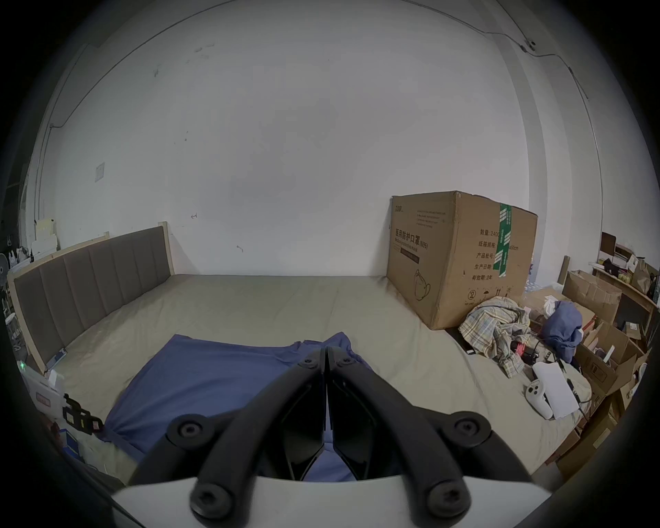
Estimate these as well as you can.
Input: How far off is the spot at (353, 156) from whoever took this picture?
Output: 975mm.
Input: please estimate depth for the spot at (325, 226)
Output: 1088mm.
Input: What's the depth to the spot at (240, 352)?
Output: 497mm.
